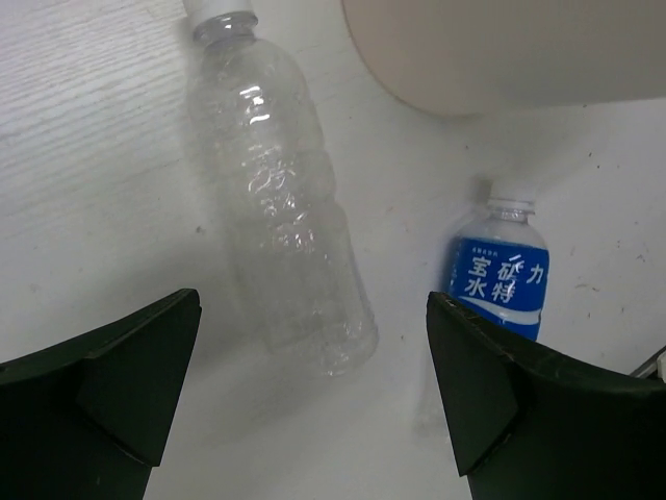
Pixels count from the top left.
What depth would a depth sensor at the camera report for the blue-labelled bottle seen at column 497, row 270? About 0.270 m.
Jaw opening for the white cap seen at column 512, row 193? About 0.029 m.
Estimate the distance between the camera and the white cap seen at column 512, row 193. About 0.278 m.
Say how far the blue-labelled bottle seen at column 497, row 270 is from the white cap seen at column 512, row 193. About 0.055 m.
